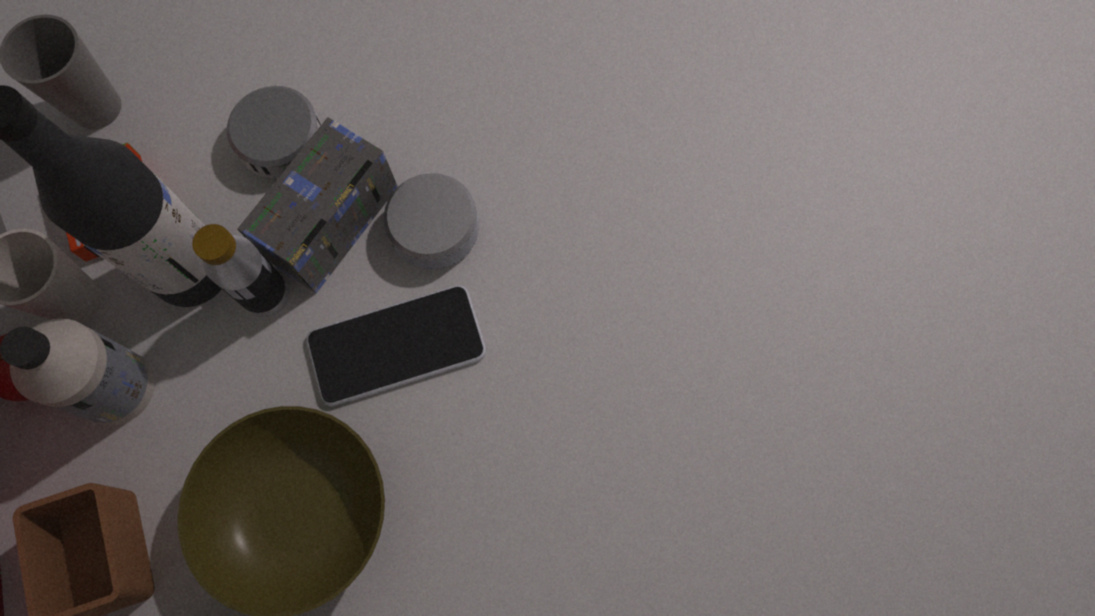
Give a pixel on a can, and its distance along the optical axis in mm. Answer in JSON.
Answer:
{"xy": [432, 221], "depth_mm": 816}

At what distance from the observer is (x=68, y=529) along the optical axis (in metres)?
0.773

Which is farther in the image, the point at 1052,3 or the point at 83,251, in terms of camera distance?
the point at 1052,3

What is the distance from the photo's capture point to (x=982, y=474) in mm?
779

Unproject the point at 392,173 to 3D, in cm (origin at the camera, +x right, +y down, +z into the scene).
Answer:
(-14.3, -12.5, 83.4)

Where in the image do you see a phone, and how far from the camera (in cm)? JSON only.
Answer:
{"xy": [395, 345], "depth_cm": 81.1}

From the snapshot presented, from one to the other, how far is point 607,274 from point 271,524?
36.8 centimetres

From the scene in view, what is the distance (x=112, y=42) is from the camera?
91.5 cm

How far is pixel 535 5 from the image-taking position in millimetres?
921

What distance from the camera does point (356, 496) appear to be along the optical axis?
0.771 metres

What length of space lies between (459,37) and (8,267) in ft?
1.522

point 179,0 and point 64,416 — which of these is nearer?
point 64,416

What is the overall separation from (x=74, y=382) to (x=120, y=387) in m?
0.054

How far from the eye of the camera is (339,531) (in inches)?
30.22

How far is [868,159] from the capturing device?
34.08 inches

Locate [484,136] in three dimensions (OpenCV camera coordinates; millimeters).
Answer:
(-61, -167, 879)

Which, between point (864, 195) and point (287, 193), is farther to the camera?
point (864, 195)

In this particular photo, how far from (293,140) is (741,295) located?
440 mm

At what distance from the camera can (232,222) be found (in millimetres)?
856
